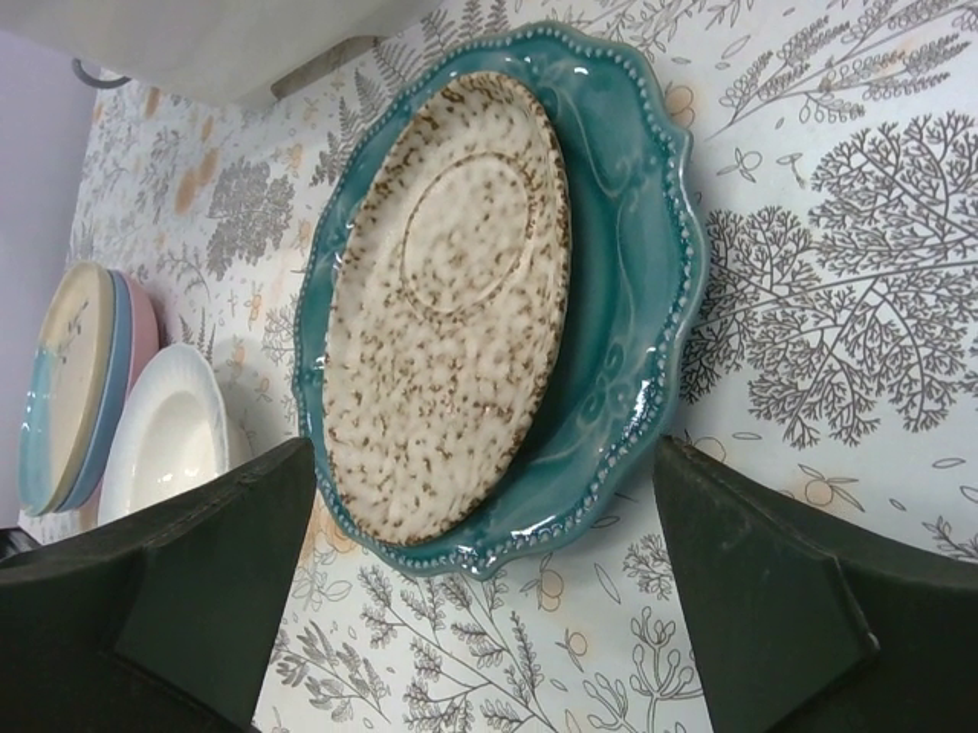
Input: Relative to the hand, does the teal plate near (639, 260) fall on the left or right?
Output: right
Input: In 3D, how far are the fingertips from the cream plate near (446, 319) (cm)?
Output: approximately 8.6 cm
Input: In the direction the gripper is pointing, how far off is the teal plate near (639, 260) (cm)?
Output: approximately 5.7 cm
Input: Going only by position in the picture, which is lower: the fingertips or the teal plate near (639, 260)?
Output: the fingertips
